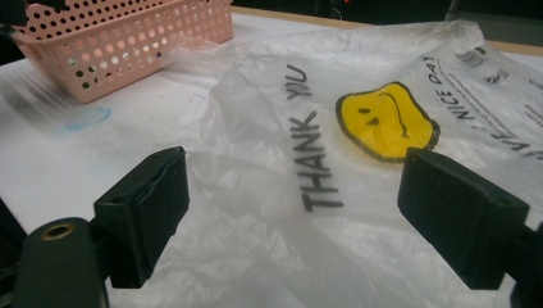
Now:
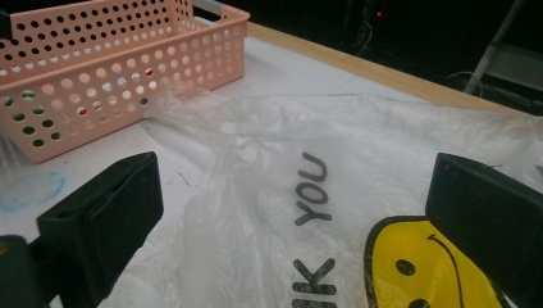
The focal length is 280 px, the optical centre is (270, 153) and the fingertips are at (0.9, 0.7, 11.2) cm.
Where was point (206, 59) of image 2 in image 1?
[203, 20]
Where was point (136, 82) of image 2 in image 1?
[152, 38]
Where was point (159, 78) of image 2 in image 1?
[168, 35]
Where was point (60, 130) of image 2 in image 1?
[101, 75]
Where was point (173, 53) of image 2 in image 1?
[178, 13]
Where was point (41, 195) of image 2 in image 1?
[96, 119]
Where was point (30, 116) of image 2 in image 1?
[80, 62]
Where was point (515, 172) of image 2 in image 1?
[440, 59]
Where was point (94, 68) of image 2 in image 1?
[122, 24]
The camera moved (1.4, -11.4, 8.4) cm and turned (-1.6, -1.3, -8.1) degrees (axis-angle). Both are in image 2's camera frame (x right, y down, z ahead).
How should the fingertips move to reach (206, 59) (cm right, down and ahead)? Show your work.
Same point in image 1: (203, 20)
Lens distortion: small
With the camera's turn undone = (203, 20) rotated by (1.6, 1.3, 8.1) degrees = (229, 3)
Shift in y = 3 - 59 = -56 px
Pixels from centre = 3 - 153 = -150 px
Depth = (focal length × move down - pixels from centre × move ahead) / shift = (280 × (-11.4) - (-150) × 8.4) / (-56) = (-3192 - (-1260)) / (-56) = -1932 / (-56) = 34.5 cm
Right of the camera ≈ -8.0 cm
Down from the camera ≈ -11.7 cm
From the fingertips = (right, down, depth) - fingertips = (-8.0, -11.7, 34.5) - (0.9, 0.7, 11.2) = (-8.9, -12.4, 23.3) cm
Between the fingers? no
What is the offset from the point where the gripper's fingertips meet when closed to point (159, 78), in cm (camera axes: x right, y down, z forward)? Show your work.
Same point in image 1: (168, 35)
Lens distortion: small
With the camera's turn undone = (168, 35) rotated by (1.6, 1.3, 8.1) degrees = (192, 14)
Shift in y = 14 - 78 = -64 px
Pixels from centre = 14 - 153 = -139 px
Depth = (focal length × move down - pixels from centre × move ahead) / shift = (280 × (-11.4) - (-139) × 8.4) / (-64) = (-3192 - (-1167.6)) / (-64) = -2024.4 / (-64) = 31.6 cm
Right of the camera ≈ -12.7 cm
Down from the camera ≈ -8.5 cm
From the fingertips = (right, down, depth) - fingertips = (-12.7, -8.5, 31.6) - (0.9, 0.7, 11.2) = (-13.6, -9.2, 20.4) cm
Between the fingers? no
